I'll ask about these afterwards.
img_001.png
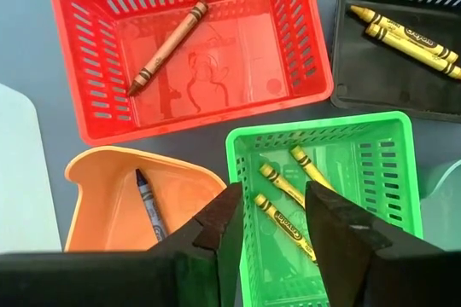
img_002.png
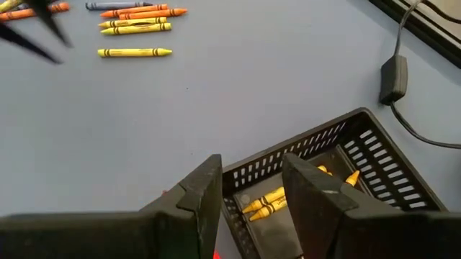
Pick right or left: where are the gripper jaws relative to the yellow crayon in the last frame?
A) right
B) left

A

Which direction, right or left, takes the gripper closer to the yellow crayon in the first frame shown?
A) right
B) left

A

